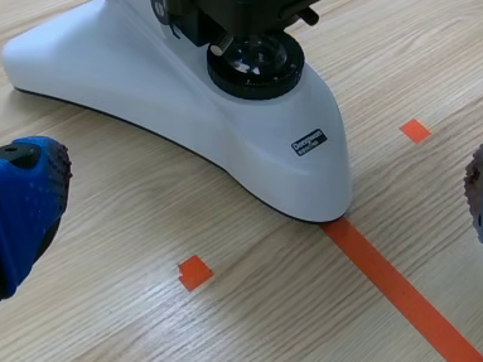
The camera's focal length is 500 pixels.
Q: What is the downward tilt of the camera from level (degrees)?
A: 54
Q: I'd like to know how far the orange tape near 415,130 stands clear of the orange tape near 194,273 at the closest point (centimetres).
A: 19.6
